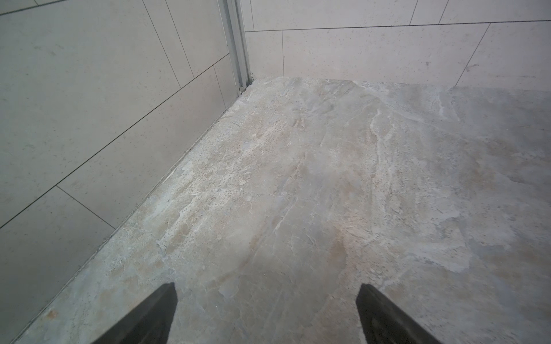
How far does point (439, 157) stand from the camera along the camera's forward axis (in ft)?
0.724

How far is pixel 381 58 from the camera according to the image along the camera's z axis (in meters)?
0.343

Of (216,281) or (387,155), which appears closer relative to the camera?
(216,281)

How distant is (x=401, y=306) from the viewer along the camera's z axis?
140 millimetres

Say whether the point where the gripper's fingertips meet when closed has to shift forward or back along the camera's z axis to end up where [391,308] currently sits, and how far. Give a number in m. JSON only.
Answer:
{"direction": "back", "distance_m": 0.020}

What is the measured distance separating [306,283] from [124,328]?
0.127m

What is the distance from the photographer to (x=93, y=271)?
0.190 meters

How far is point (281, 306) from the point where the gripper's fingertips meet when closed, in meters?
0.070

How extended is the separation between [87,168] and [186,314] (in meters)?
0.188

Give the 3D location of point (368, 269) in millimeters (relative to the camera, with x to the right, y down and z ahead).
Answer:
(83, 68, 159)

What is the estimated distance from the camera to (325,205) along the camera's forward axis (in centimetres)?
20.2

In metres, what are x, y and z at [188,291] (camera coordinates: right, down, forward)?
(-0.068, 0.089, 0.165)

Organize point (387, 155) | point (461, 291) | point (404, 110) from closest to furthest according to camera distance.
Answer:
point (461, 291), point (387, 155), point (404, 110)

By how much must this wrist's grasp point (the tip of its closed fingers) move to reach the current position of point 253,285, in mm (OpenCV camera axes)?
(-12, 31, 68)

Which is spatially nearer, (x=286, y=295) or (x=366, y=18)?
(x=286, y=295)

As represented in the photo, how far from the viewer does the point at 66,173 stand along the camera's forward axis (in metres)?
0.200

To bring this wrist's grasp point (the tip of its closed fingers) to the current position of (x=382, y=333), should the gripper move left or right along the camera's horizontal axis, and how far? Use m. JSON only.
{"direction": "right", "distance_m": 0.045}

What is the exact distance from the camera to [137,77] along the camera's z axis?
0.243 meters

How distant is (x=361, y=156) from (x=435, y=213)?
0.295 feet

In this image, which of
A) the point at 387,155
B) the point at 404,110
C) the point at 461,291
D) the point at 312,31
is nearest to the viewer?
the point at 461,291

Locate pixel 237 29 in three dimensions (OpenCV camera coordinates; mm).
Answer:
(-59, -274, 371)

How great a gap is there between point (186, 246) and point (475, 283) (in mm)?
243

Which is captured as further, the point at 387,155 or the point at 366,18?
the point at 366,18

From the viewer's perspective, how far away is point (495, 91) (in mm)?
289

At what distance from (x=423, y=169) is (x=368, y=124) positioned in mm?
94

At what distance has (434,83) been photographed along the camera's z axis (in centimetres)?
33.6
